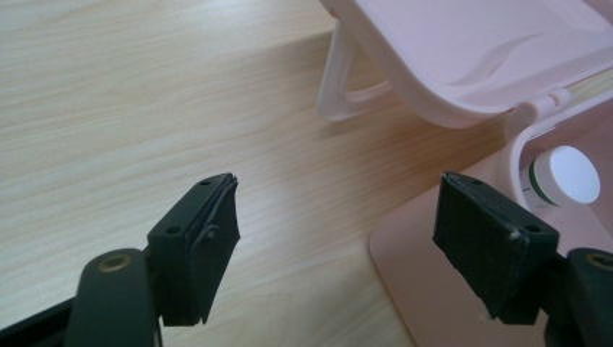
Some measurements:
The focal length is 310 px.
What's the additional depth of point <495, 101> compared with point <508, 288> in cm? Number only.

6.3

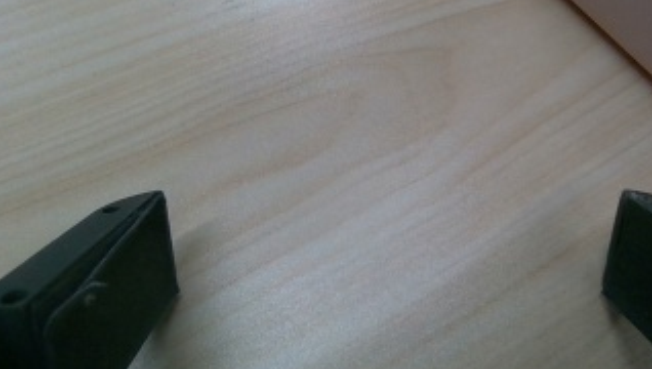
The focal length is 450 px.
What's the additional depth of point <37, 15> compared with point <456, 288> in cm? Number only.

4.0

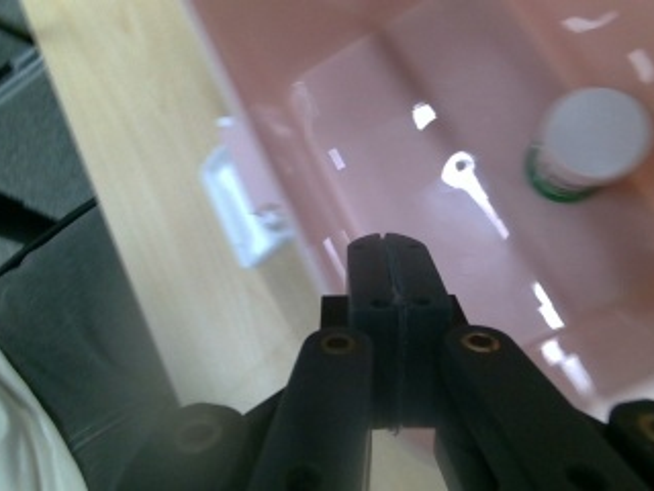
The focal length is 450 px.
What's the additional depth of point <479, 111> compared with point <364, 242> in cm? Number only.

12.6

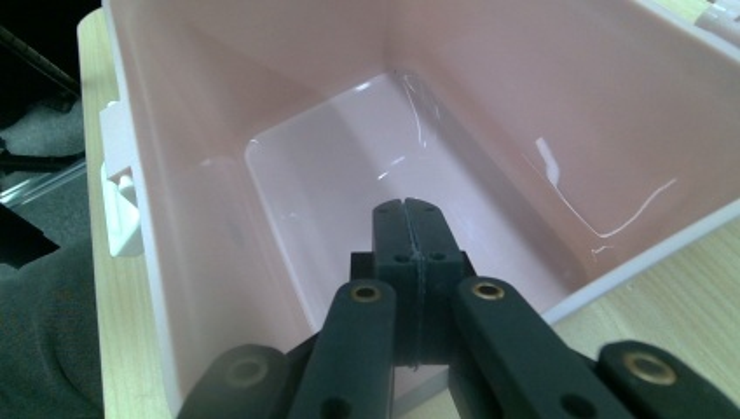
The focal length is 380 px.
What's the additional depth of point <28, 257> compared with point <470, 149> in cm? Number only.

23.7

